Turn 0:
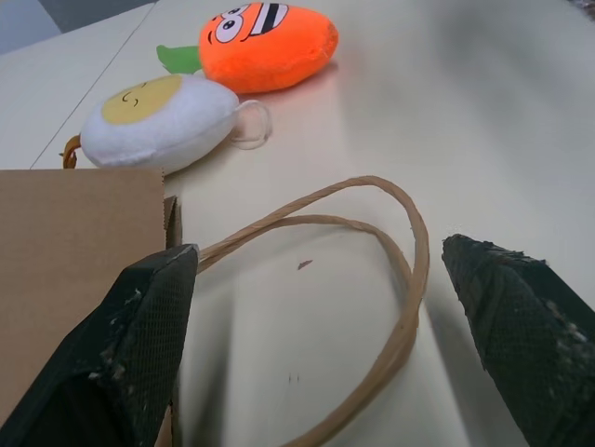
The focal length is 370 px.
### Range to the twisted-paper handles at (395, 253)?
5.3 inches

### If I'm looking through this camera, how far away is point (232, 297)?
5.6 inches

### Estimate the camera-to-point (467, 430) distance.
3.8 inches

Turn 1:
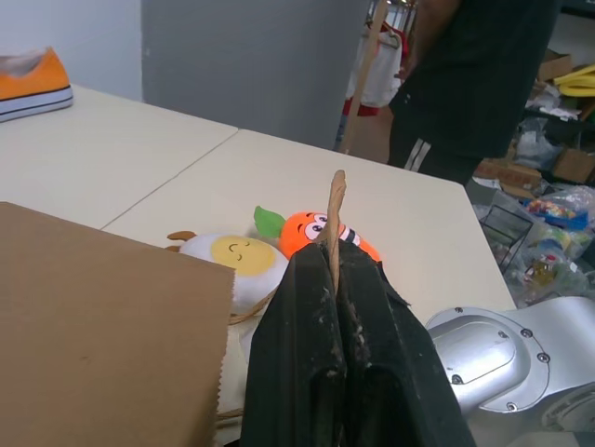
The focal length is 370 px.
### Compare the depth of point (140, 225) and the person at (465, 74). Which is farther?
The person at (465, 74)

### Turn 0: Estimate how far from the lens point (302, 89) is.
9.1 inches

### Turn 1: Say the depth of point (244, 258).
10.4 inches

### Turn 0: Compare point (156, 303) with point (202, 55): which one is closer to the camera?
Point (156, 303)

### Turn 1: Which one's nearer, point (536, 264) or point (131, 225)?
Point (131, 225)

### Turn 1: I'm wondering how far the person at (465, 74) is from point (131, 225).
33.2 inches

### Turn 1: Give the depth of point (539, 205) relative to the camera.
56.5 inches

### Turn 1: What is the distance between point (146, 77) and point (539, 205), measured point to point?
57.5 inches

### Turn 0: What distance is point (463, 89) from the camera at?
7.3 inches

